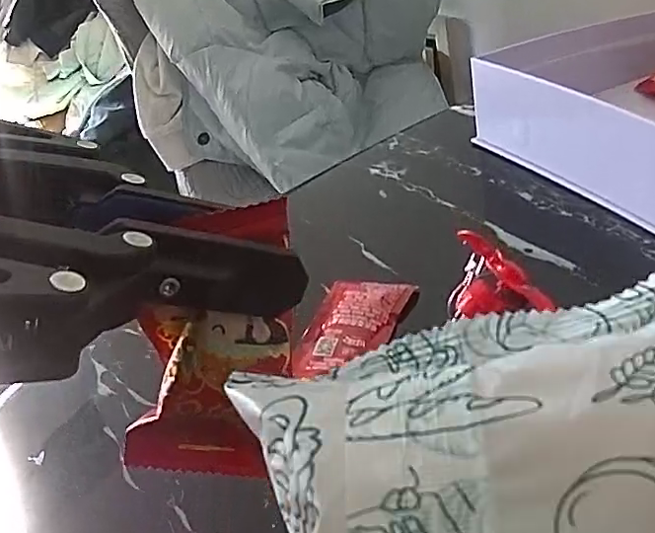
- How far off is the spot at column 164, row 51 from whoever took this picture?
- 764 millimeters.
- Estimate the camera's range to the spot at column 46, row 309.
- 101 millimeters.
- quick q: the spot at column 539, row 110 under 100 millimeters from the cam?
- No.
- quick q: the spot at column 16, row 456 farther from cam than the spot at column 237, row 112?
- No.
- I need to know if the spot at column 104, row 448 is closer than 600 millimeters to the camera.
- Yes.
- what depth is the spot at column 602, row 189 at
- 292 millimeters.
